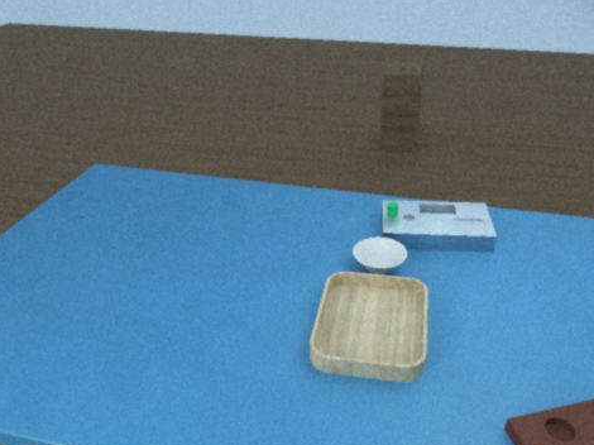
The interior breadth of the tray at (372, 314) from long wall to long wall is 5in.
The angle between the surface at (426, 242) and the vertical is 0°.
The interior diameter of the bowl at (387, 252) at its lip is 3in.
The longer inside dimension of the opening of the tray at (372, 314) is 7in.
